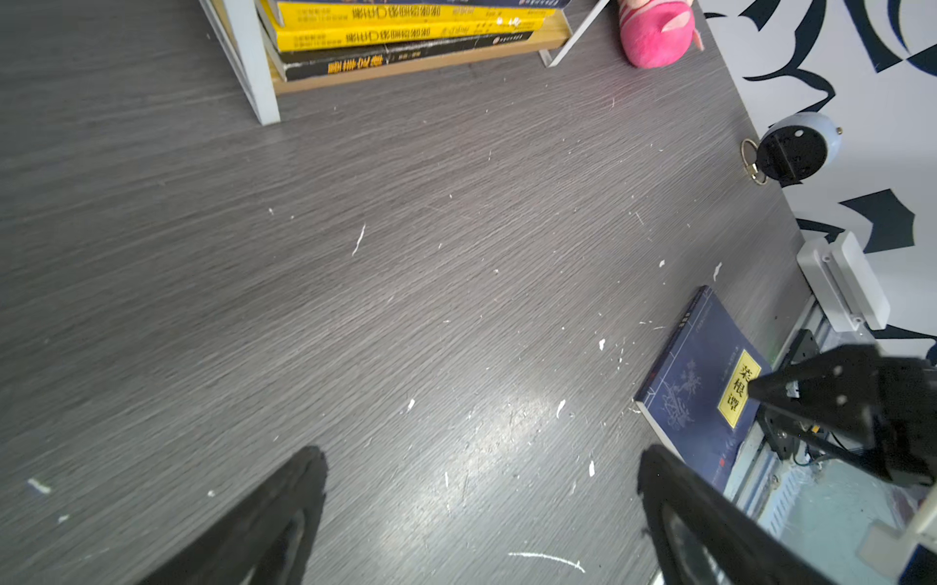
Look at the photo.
(1) Tell me the name of whichever is farther from the gripper's fingertips, the yellow book seen at (330, 37) or the yellow label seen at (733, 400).
Solution: the yellow label
(2) In this view, are the fingertips located to the right of the navy book seen at (691, 399)?
Solution: no
(3) left or right: which way must the dark book seen at (300, 64) shift to be centred horizontally in the frame?
Solution: right
(4) Toward the dark book seen at (300, 64): does the navy book seen at (691, 399) go closer to the camera or farther from the camera?
Solution: closer
(5) Starting from the dark book seen at (300, 64), which way in the image do you go to reach the navy book seen at (691, 399): up or down?
Solution: down
